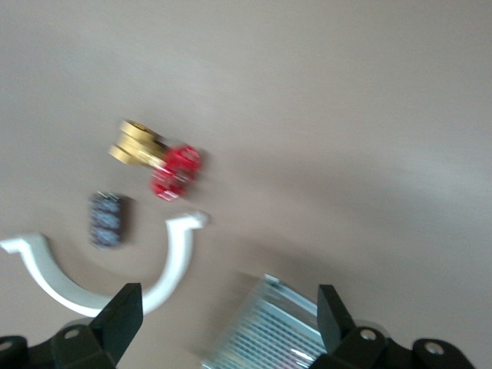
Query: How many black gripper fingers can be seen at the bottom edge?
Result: There are two black gripper fingers.
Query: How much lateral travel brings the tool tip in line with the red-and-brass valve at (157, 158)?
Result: Left: 6.9 cm
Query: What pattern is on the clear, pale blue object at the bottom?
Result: It has rows of fine parallel ridges, like a grid.
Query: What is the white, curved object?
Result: It looks like a U-shaped handle with flat ends.
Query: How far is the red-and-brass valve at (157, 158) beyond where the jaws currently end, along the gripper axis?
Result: About 10.2 cm
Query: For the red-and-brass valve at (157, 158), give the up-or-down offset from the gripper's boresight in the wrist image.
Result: Up: 7.9 cm
